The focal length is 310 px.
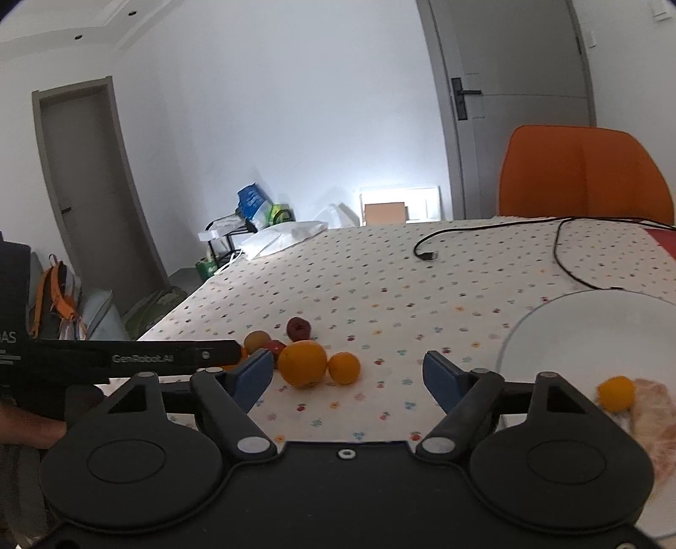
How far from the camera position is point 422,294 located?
331mm

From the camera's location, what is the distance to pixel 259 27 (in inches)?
56.16

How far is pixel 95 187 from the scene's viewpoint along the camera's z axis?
6.086ft

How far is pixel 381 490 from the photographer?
0.148 ft

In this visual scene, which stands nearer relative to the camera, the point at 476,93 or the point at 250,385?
the point at 250,385

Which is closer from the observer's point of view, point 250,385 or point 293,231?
point 250,385

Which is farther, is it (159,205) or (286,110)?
(159,205)

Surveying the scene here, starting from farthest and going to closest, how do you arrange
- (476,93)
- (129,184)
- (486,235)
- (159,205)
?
(159,205) > (129,184) > (476,93) > (486,235)

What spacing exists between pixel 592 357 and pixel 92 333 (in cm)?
170.6

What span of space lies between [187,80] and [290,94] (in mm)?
882

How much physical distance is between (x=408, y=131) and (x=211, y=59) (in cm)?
143.7

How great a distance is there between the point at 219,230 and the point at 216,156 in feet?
1.789

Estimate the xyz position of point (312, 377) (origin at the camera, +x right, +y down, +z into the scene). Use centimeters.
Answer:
(-2.7, 7.5, 23.1)

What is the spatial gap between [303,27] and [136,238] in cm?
210.4

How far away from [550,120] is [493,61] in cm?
42.3

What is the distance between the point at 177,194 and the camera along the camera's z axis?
2.229m

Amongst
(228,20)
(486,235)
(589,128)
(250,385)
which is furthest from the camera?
(228,20)

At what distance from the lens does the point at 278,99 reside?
165.8cm

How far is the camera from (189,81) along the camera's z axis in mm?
1721

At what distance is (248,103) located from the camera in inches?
67.47

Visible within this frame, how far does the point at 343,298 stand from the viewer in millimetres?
356

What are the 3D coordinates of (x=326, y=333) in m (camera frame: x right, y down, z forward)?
(-0.020, 0.053, 0.301)

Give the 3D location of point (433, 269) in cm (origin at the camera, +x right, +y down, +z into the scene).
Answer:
(10.5, -1.2, 37.6)
